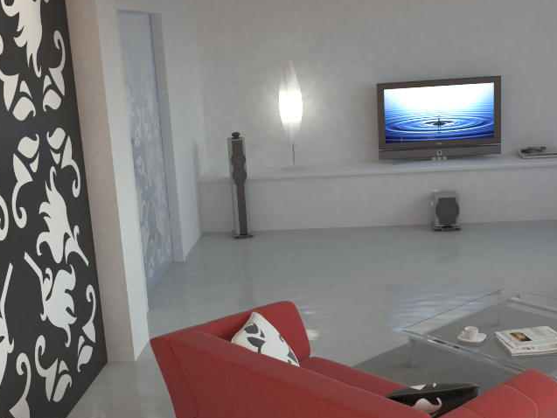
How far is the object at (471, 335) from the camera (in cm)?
469.9
